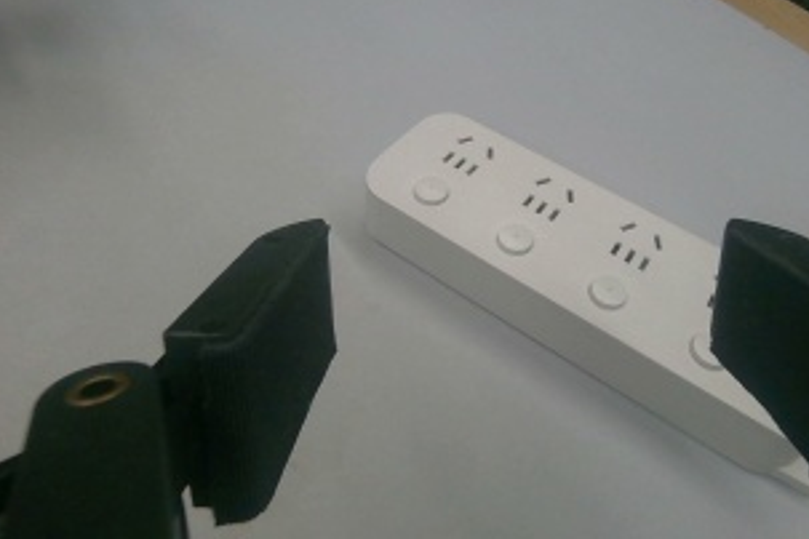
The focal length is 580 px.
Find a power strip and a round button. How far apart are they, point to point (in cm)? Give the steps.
Power strip: at (564, 257), depth: about 23.5 cm
Round button: at (607, 289), depth: about 22.4 cm
Gap in the image plane: about 1.9 cm
Depth gap = 23.5 - 22.4 = 1.1 cm
Straight-line distance = sqrt(gap in the image plane^2 + depth gap^2) = sqrt(1.9^2 + 1.1^2) = 2.2 cm
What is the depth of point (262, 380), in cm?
7.0
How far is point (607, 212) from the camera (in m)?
0.254
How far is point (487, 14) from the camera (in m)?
0.411
